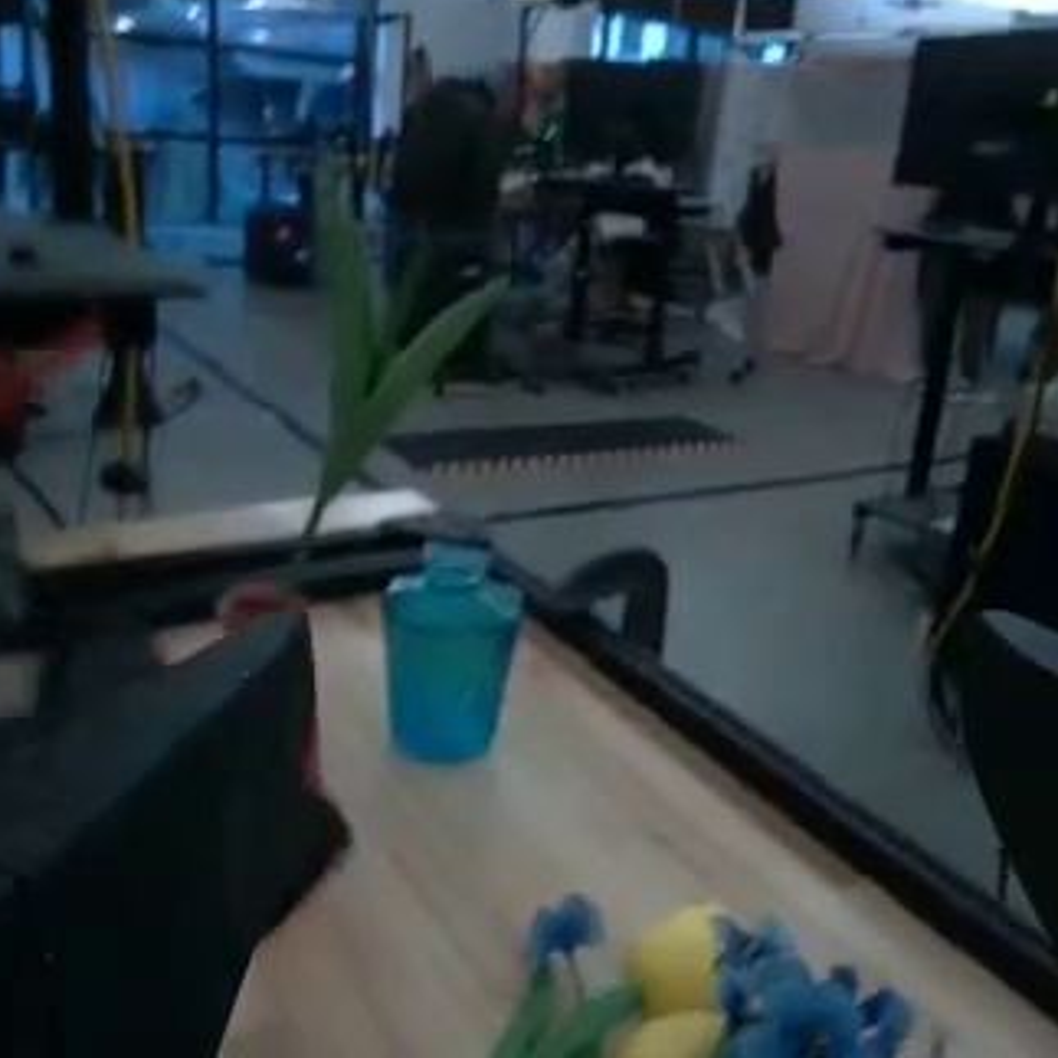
Prompt: Can I get the width of the blue vase @ (x=453, y=610), in centimetres?
Response: About 6.0 cm

Prompt: how long is the thing, the blue vase @ (x=453, y=610)
Report lengths in centimetres.
Response: About 10.5 cm

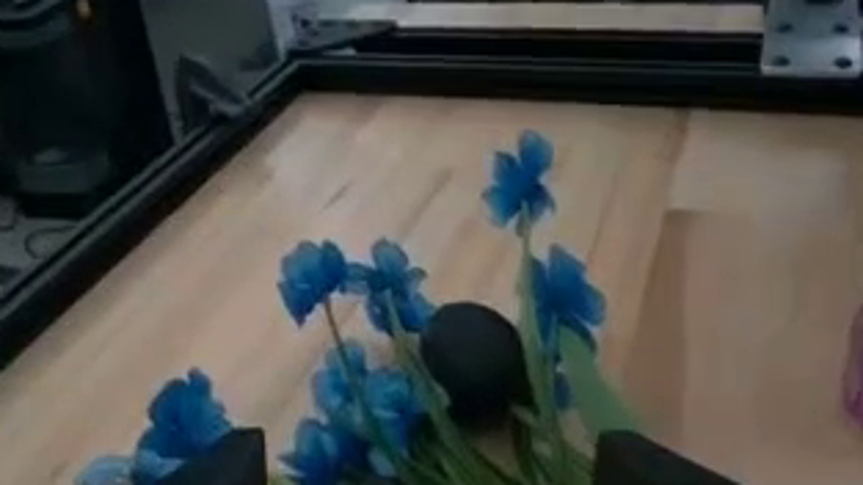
Prompt: Can I get the width of the dark tulip @ (x=475, y=365), in centimetres?
Response: About 3.0 cm

Prompt: how long is the thing, the dark tulip @ (x=475, y=365)
Report lengths in centimetres.
Response: About 4.4 cm

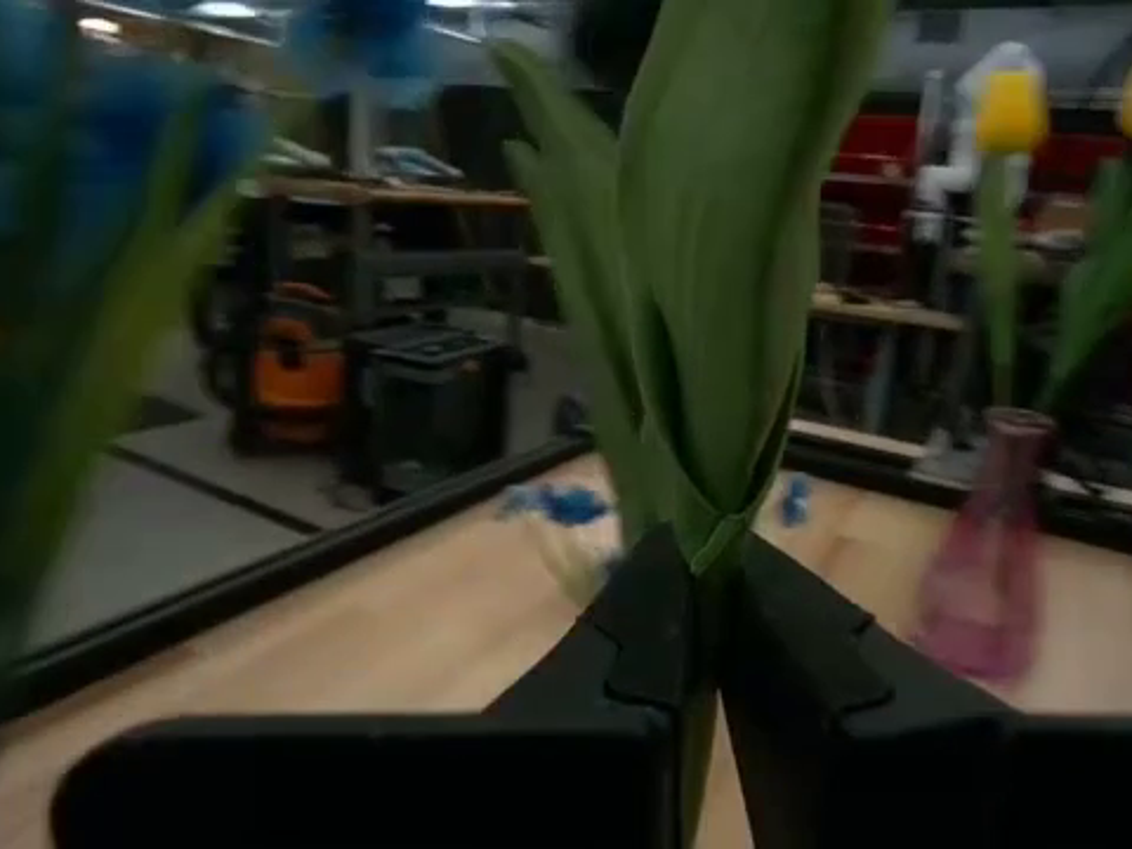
Prompt: Can I get the width of the yellow tulip @ (x=1012, y=104), in centimetres?
Response: About 3.7 cm

